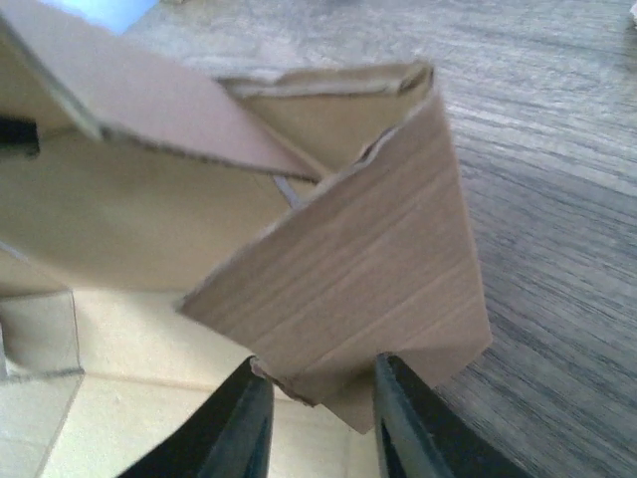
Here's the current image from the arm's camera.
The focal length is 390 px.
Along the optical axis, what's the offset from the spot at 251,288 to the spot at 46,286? Roughly 15 centimetres.
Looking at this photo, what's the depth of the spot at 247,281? Roughly 7 centimetres.
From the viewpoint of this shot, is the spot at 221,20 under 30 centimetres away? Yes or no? No.
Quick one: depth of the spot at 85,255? Roughly 18 centimetres.
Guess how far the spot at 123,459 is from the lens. Roughly 19 centimetres.
